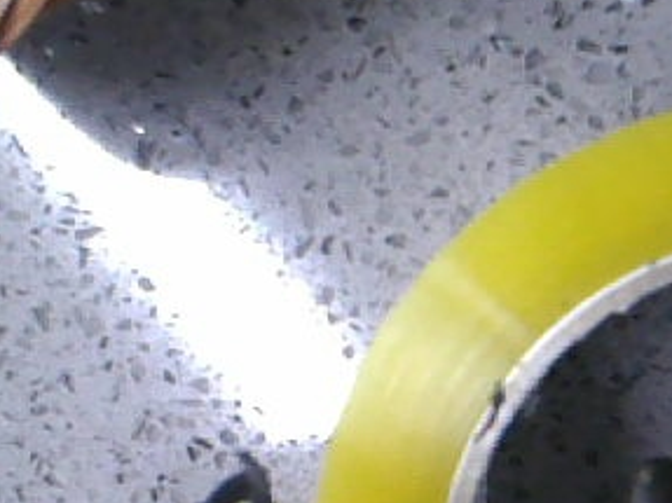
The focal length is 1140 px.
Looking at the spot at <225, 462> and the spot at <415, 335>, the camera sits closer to the spot at <415, 335>.
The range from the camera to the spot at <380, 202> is 17cm.
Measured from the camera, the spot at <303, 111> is 18cm away.
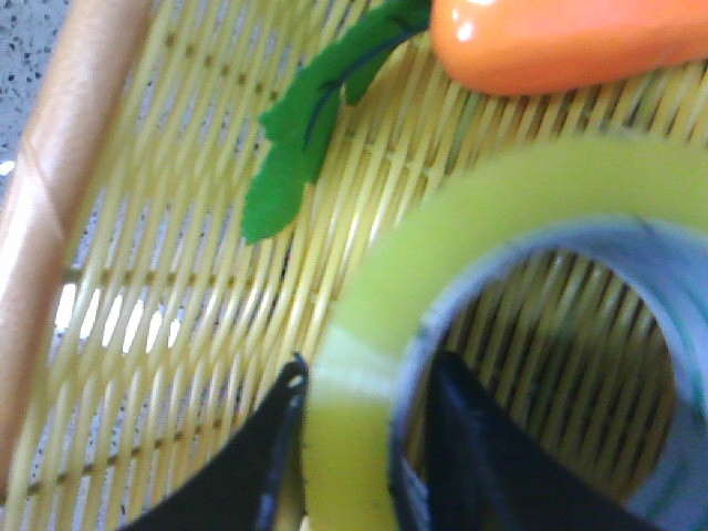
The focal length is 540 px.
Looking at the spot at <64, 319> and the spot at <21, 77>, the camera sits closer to the spot at <64, 319>.
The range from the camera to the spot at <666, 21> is 12cm.
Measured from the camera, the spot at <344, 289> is 15cm away.
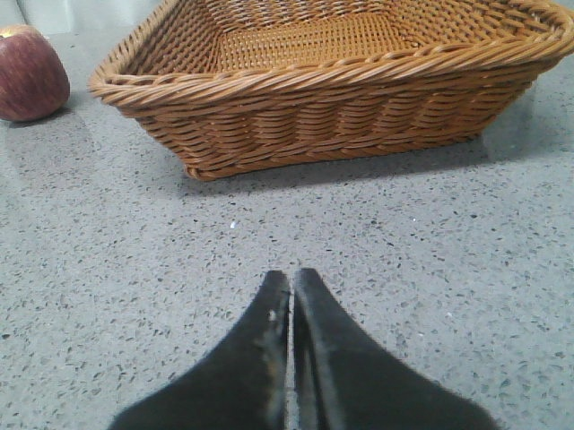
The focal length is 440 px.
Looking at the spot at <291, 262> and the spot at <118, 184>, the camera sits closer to the spot at <291, 262>.
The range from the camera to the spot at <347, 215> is 22cm.
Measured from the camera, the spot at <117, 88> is 20cm away.
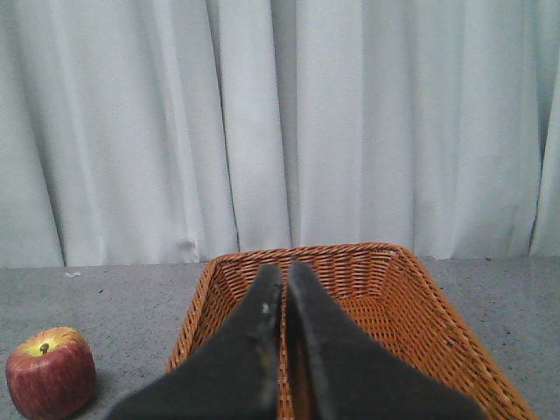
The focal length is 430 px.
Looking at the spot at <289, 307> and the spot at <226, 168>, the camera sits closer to the spot at <289, 307>.
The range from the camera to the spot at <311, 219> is 64cm.
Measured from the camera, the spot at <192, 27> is 57cm away.
